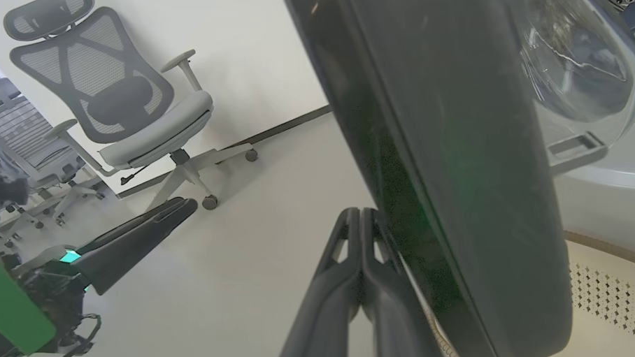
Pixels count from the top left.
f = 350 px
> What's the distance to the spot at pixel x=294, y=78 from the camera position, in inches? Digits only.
64.1
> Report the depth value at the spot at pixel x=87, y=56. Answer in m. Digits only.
1.545
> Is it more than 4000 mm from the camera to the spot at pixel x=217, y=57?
Nope
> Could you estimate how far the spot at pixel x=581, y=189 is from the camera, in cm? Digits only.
37.3
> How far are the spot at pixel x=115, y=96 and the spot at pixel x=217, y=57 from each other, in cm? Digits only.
48.5
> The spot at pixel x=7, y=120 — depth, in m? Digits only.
2.712
